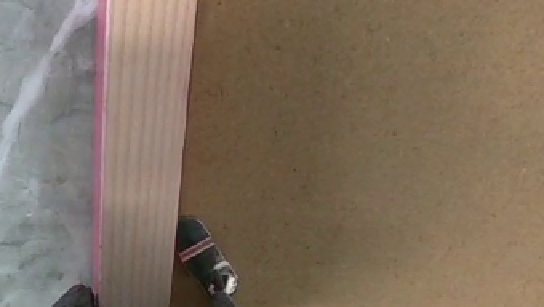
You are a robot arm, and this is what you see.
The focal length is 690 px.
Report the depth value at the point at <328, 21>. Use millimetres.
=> The camera is 134 millimetres from the point at <328, 21>.
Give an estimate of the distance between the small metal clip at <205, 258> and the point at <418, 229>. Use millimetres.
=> Somewhere around 49 millimetres.
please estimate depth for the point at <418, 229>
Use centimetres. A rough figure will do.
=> Looks like 16 centimetres.
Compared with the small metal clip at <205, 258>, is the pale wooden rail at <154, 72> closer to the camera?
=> Yes.
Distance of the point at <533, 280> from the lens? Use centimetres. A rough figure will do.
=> I'd say 17 centimetres.
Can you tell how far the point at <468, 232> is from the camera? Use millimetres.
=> 162 millimetres.
